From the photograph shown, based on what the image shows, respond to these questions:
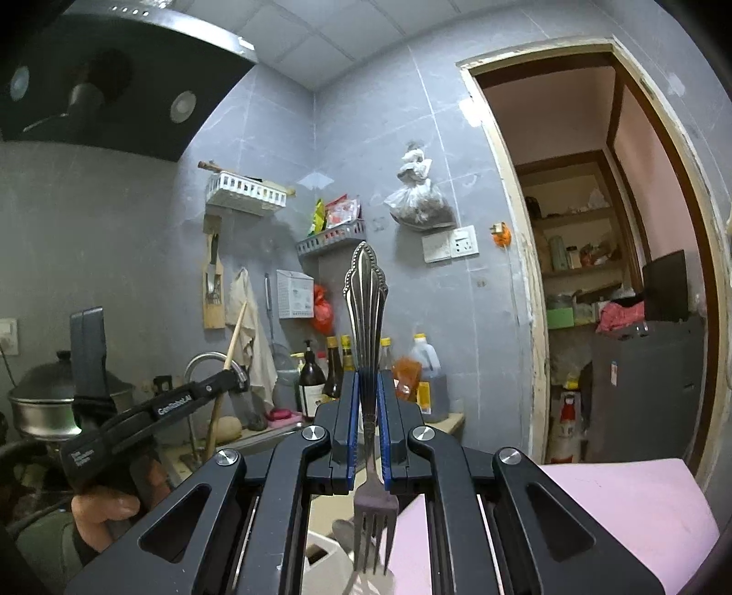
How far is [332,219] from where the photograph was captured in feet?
3.191

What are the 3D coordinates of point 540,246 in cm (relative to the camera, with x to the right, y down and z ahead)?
(127.3, -42.6, 169.8)

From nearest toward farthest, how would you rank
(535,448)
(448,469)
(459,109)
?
(448,469) < (535,448) < (459,109)

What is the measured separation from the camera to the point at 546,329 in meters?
0.670

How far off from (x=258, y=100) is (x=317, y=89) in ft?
1.498

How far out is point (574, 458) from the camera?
45.30 inches

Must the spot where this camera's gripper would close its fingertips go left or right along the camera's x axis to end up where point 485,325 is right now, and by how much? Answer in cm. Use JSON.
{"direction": "right", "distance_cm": 34.3}

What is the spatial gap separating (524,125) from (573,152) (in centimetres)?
43.3

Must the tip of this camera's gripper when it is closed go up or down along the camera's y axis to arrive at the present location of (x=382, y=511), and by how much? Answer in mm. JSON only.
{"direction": "down", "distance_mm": 55}

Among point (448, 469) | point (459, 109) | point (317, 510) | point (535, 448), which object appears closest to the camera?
point (448, 469)

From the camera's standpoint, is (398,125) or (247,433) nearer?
(247,433)

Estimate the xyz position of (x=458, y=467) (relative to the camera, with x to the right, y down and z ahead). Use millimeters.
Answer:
(25, 42, 61)

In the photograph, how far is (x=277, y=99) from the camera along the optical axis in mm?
1006

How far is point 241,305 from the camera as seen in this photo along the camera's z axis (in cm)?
78.2

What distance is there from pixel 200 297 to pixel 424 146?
872mm

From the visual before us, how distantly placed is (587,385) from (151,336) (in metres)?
2.012

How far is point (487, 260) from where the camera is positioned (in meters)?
0.739

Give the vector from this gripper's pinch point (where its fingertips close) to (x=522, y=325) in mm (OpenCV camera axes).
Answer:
(435, 17, 551)

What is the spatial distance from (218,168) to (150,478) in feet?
2.633

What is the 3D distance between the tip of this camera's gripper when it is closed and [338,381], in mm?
702

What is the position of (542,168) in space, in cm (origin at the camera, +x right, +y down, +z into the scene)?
(134.9, -102.8, 161.7)

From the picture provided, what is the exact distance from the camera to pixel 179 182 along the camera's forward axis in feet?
2.182

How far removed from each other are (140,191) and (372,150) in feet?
2.738

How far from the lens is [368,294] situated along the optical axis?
11.8 centimetres

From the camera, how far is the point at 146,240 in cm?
58.5

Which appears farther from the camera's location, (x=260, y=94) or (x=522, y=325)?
(x=260, y=94)

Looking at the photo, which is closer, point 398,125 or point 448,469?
point 448,469
